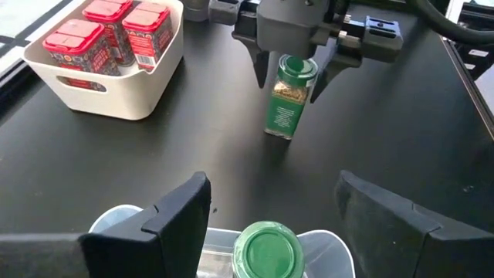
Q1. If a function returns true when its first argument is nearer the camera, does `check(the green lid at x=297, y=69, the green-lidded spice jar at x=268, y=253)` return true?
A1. no

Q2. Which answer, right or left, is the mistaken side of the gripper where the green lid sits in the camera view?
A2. left

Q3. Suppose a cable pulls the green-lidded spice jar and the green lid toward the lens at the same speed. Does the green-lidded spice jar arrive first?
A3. yes

